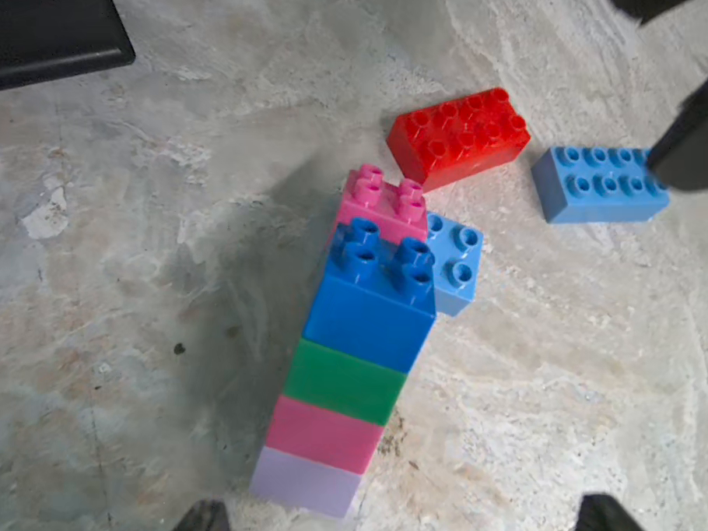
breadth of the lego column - 3.1 centimeters
